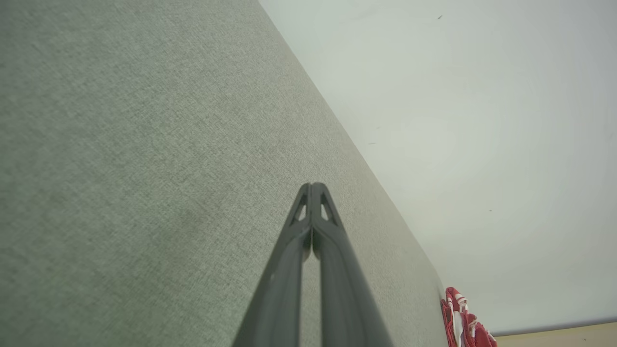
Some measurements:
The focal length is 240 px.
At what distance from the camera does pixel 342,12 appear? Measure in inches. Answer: 19.2
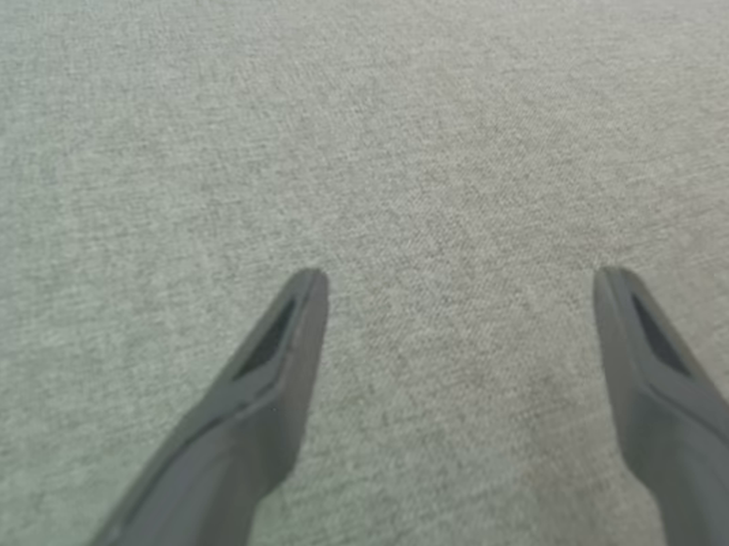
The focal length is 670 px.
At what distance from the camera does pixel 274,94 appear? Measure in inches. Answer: 7.3
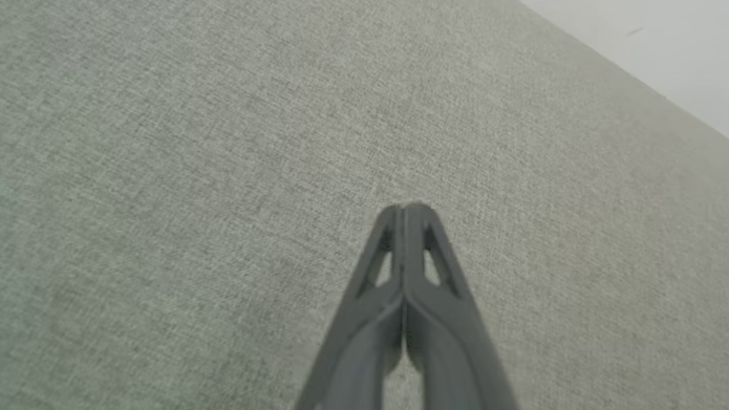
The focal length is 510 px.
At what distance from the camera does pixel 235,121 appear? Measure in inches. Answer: 7.4
